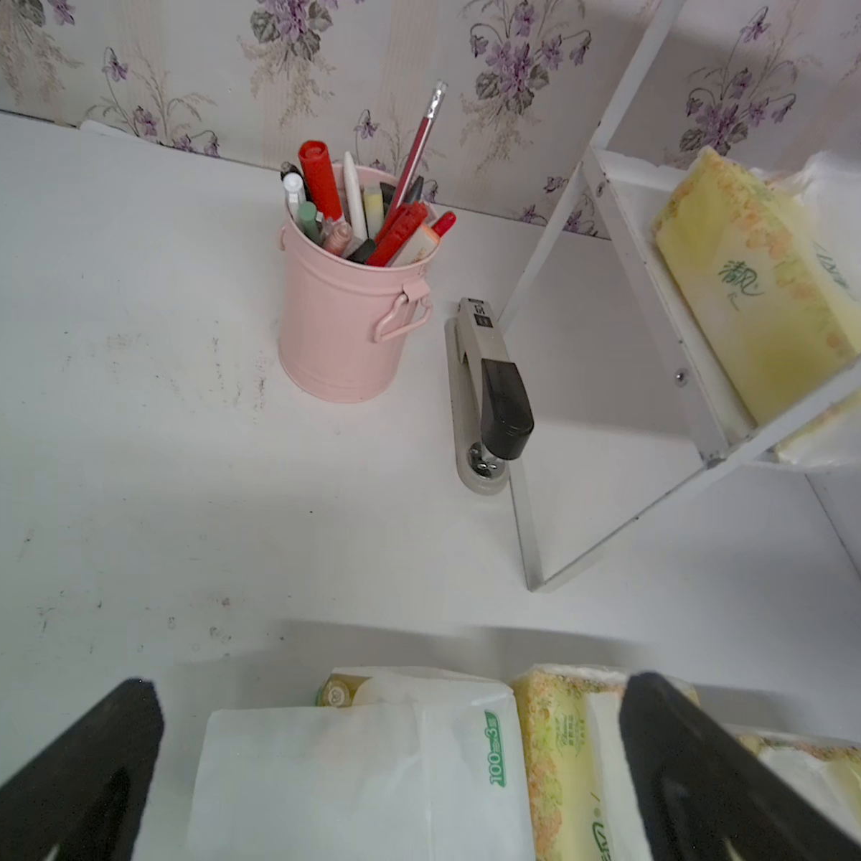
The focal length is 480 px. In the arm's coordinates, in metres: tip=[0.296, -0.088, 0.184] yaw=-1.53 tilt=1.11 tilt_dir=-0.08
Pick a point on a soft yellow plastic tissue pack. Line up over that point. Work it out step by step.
Soft yellow plastic tissue pack: at (787, 327)
Spot straight below the gripper: (319, 750)
Gap right in the image: about 0.135 m
Gap up in the image: about 0.109 m
Image right, in the arm's axes = (cos(yaw), sin(yaw)) = (cos(-1.53), sin(-1.53)) = (0.041, -0.999)
Image up, in the arm's axes = (-sin(yaw), cos(yaw)) = (0.999, 0.041)
Move = gap right * image right + gap up * image up = 0.135 * (0.041, -0.999) + 0.109 * (0.999, 0.041) = (0.114, -0.130) m
New position = tip + move = (0.296, -0.088) + (0.114, -0.130) = (0.410, -0.218) m
Distance to move = sqrt(0.114^2 + (-0.130)^2) = 0.173 m
Lined up to begin with (within 0.02 m)? 0.173 >= 0.02, so no
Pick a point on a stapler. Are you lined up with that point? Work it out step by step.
Stapler: at (491, 407)
Spot straight below the gripper: (319, 750)
Gap right in the image: about 0.091 m
Gap up in the image: about 0.172 m
Image right, in the arm's axes = (cos(yaw), sin(yaw)) = (cos(-1.53), sin(-1.53)) = (0.041, -0.999)
Image up, in the arm's axes = (-sin(yaw), cos(yaw)) = (0.999, 0.041)
Move = gap right * image right + gap up * image up = 0.091 * (0.041, -0.999) + 0.172 * (0.999, 0.041) = (0.176, -0.084) m
New position = tip + move = (0.296, -0.088) + (0.176, -0.084) = (0.472, -0.172) m
Distance to move = sqrt(0.176^2 + (-0.084)^2) = 0.195 m
Lined up (within 0.02 m)? 0.195 >= 0.02, so no
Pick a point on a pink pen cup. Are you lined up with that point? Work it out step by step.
Pink pen cup: at (352, 306)
Spot straight below the gripper: (319, 750)
Gap right in the image: about -0.004 m
Gap up in the image: about 0.201 m
Image right, in the arm's axes = (cos(yaw), sin(yaw)) = (cos(-1.53), sin(-1.53)) = (0.041, -0.999)
Image up, in the arm's axes = (-sin(yaw), cos(yaw)) = (0.999, 0.041)
Move = gap right * image right + gap up * image up = -0.004 * (0.041, -0.999) + 0.201 * (0.999, 0.041) = (0.201, 0.012) m
New position = tip + move = (0.296, -0.088) + (0.201, 0.012) = (0.497, -0.076) m
Distance to move = sqrt(0.201^2 + 0.012^2) = 0.201 m
Lined up (within 0.02 m)? 0.201 >= 0.02, so no
